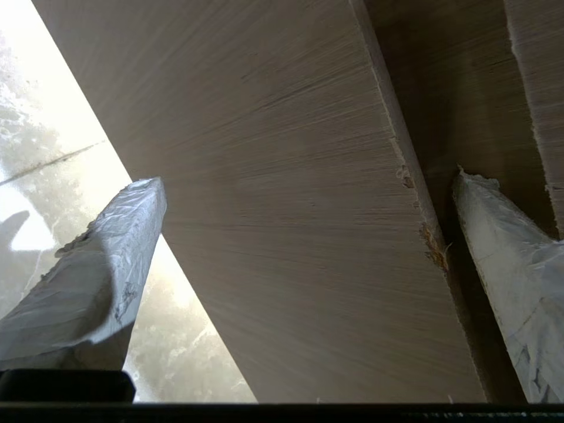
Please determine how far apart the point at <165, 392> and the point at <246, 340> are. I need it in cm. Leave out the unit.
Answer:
33.8
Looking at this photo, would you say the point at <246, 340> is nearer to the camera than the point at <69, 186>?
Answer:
yes
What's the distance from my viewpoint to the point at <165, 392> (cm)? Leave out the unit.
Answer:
52.0
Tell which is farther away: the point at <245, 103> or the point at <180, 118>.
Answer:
point at <180, 118>
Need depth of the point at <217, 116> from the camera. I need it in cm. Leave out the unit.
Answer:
16.5
